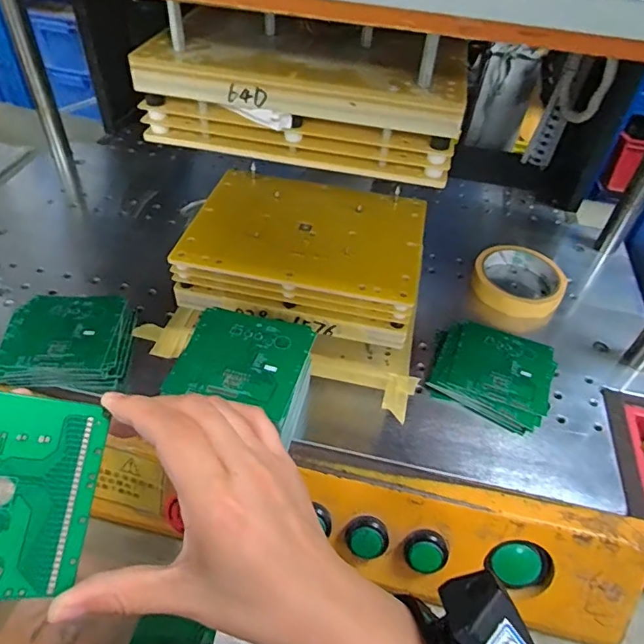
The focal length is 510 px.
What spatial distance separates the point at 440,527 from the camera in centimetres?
37.2

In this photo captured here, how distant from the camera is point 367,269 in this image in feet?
1.336

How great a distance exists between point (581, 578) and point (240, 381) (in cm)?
27.8

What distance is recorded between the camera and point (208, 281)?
16.37 inches

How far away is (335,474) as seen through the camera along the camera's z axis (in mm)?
376

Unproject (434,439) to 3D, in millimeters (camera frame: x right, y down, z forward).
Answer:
(88, 92, 400)

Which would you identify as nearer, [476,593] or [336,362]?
[476,593]

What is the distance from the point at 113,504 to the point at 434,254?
405 millimetres

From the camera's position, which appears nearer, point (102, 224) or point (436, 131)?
point (436, 131)

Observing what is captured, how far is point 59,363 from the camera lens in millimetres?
404

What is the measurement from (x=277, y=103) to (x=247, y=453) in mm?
199

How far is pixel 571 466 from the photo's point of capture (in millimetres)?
393

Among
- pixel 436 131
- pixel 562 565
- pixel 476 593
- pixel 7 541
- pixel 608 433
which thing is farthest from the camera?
pixel 608 433

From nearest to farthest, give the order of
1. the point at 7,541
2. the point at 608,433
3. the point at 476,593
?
the point at 7,541
the point at 476,593
the point at 608,433

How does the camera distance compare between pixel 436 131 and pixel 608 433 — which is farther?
pixel 608 433

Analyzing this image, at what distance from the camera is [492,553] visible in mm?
371

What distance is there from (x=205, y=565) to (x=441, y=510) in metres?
0.202

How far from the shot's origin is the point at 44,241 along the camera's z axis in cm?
54.3

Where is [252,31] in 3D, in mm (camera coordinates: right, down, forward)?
(-46, -193, 339)

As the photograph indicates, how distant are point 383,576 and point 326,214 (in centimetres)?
30.0

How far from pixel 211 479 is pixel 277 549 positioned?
4.2 centimetres

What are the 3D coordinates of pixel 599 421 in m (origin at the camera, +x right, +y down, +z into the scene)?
(0.228, 0.082, 0.420)

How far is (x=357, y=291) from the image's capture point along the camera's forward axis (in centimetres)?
39.3
